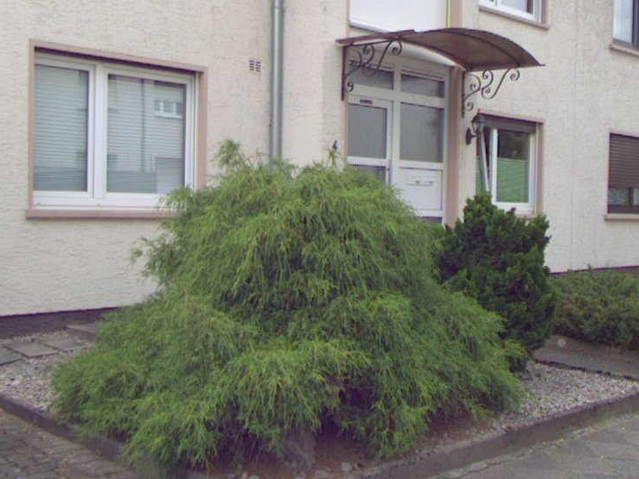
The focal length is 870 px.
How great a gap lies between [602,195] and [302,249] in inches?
443

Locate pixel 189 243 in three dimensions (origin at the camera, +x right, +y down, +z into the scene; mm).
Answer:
(-769, 23, 5037)

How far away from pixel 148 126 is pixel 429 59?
363cm

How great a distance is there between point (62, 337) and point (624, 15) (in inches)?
487

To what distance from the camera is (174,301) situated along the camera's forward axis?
15.3ft

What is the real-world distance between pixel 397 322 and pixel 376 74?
548 cm

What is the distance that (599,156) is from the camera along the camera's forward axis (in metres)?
14.6

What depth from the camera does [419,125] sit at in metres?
11.0

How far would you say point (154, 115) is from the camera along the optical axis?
327 inches

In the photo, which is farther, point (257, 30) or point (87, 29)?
point (257, 30)

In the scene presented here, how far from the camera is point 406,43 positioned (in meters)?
9.77

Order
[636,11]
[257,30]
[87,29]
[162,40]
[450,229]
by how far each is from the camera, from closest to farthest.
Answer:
[450,229] < [87,29] < [162,40] < [257,30] < [636,11]

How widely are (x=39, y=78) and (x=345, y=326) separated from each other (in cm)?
430

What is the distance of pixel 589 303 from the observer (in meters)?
8.68

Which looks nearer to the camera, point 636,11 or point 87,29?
point 87,29

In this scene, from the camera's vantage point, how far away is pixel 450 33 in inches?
408

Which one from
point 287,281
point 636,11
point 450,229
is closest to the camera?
point 287,281

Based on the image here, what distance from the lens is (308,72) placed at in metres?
8.94

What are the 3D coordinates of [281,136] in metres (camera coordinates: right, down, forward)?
(-0.42, -1.05, 9.10)

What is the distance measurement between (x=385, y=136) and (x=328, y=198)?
525 centimetres

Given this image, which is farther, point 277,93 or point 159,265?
point 277,93

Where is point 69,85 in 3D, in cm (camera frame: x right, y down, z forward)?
(-227, -134, 764)

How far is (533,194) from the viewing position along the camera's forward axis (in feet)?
43.9
